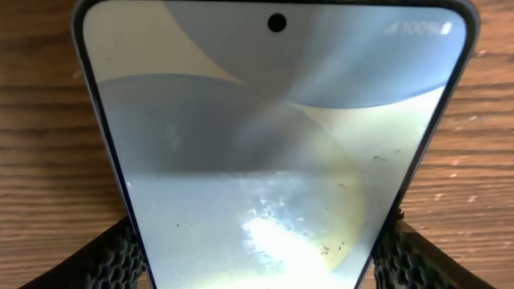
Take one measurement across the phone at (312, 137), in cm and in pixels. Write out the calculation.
Actual span ≈ 7.7 cm
Edge pixels: (104, 137), (430, 137)
Apparent span = 430 − 104 = 326 px
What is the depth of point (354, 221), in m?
0.08
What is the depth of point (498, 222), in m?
0.11
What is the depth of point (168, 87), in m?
0.06
